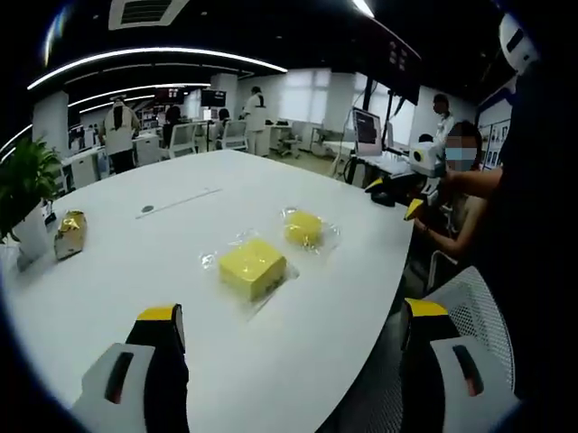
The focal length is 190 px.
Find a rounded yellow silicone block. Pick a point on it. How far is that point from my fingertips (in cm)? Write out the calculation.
Where the fingertips would meet: at (288, 290), depth ≈ 12.4 cm
Rounded yellow silicone block: at (302, 225), depth ≈ 38.7 cm
Forward = object depth - fingertip depth = 38.7 - 12.4 = 26.3 cm
Right of the fingertips ≈ 2.2 cm
Down from the fingertips ≈ -3.4 cm
Distance = sqrt(forward^2 + right^2 + down^2) = sqrt(26.3^2 + 2.2^2 + (-3.4)^2) = 26.6 cm
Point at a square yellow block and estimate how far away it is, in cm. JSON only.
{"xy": [254, 266], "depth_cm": 26.8}
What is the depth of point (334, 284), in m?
0.306
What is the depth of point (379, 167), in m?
0.740
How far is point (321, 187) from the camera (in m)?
0.706
